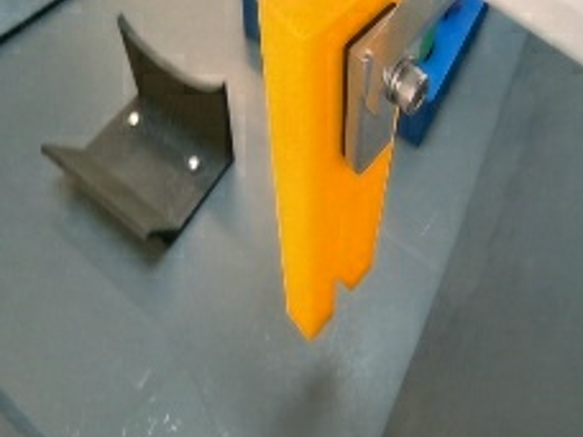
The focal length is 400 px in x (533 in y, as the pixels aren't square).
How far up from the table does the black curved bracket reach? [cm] 6.2 cm
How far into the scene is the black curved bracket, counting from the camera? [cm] 37.3 cm
